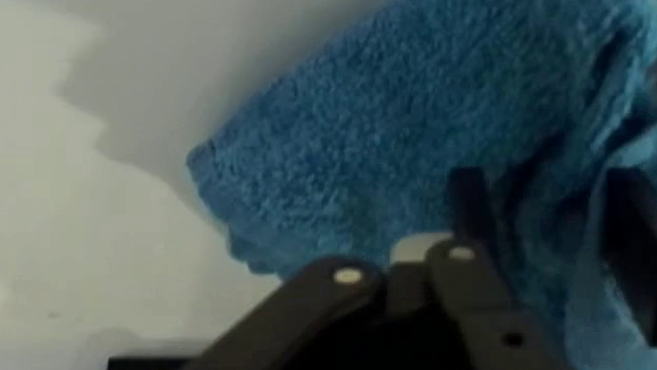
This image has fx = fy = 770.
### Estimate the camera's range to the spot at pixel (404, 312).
It's 12.1 centimetres away.

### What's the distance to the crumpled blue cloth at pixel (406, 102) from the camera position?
Roughly 17.9 centimetres from the viewpoint.

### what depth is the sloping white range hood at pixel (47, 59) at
The sloping white range hood at pixel (47, 59) sits about 23.0 centimetres away.

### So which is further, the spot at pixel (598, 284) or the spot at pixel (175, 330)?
The spot at pixel (175, 330) is further away.

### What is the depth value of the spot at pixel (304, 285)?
It's about 12.0 centimetres away.

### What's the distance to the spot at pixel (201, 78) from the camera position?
Its depth is about 22.8 centimetres.

